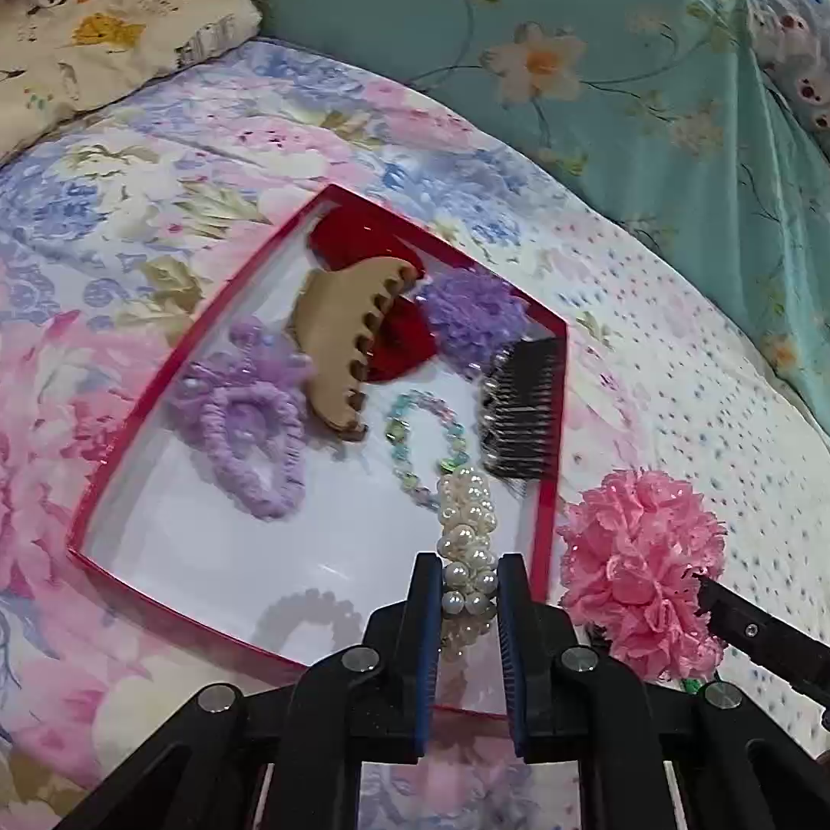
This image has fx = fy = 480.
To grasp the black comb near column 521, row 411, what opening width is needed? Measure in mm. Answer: around 55 mm
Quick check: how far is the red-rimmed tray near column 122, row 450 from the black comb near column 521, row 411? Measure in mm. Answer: around 223 mm
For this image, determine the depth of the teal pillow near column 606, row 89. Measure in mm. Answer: around 382 mm
